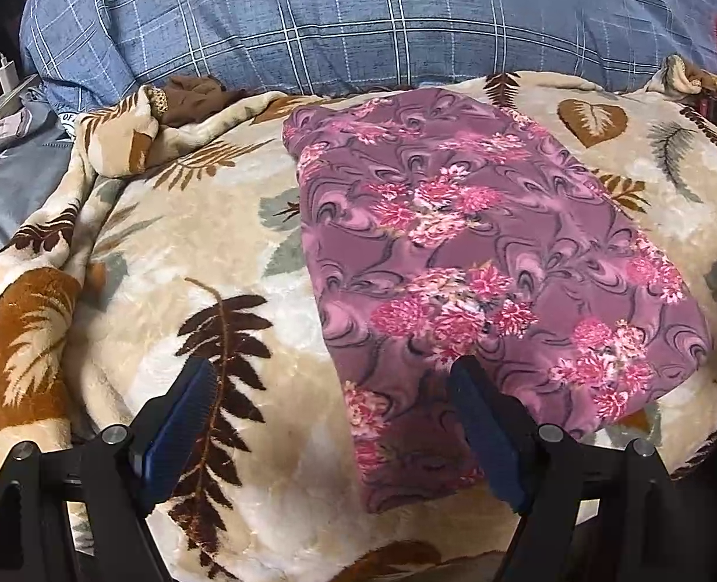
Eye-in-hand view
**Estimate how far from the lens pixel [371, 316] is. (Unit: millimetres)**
It's roughly 152 millimetres from the lens.

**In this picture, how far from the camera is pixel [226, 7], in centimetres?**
Depth: 34 centimetres.

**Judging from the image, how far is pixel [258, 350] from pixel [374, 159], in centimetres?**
approx 14 centimetres

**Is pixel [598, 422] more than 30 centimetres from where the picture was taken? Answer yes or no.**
No.

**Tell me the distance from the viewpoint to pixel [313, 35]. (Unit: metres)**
Maybe 0.38 metres.

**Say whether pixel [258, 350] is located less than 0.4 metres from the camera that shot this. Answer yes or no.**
Yes.

